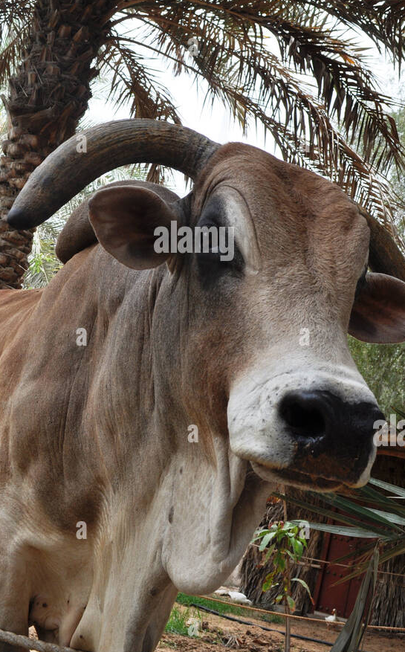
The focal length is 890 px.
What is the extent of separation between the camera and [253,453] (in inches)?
71.6

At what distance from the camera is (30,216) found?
2.34m

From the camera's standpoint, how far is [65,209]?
1539 centimetres

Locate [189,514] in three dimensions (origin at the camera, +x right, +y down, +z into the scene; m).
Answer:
(-0.03, 0.46, 2.22)

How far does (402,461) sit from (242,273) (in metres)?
11.3

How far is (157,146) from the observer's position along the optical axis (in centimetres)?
245

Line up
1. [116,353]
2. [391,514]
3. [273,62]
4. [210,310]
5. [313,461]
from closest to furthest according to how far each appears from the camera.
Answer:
1. [313,461]
2. [210,310]
3. [116,353]
4. [391,514]
5. [273,62]

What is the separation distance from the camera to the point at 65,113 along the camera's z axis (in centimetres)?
712

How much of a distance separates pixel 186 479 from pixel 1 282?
18.3 ft

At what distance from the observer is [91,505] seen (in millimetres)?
2508

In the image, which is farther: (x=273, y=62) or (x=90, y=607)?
(x=273, y=62)

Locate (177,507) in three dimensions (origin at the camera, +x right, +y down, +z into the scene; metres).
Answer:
(-0.06, 0.45, 2.26)

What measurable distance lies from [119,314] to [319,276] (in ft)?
2.45

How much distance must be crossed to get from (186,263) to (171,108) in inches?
264

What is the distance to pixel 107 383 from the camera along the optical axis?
2.48m

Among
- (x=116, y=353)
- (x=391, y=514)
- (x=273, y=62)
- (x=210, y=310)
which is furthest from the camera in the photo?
(x=273, y=62)

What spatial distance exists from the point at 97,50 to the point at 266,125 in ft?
5.38

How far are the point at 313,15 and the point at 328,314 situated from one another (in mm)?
6391

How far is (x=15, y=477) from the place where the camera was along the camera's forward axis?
8.58 ft

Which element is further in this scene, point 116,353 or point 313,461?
point 116,353

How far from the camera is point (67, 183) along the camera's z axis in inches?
93.6

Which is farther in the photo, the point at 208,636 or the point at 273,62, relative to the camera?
the point at 208,636

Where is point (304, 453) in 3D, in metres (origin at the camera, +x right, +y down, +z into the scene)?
(0.20, 0.25, 1.77)
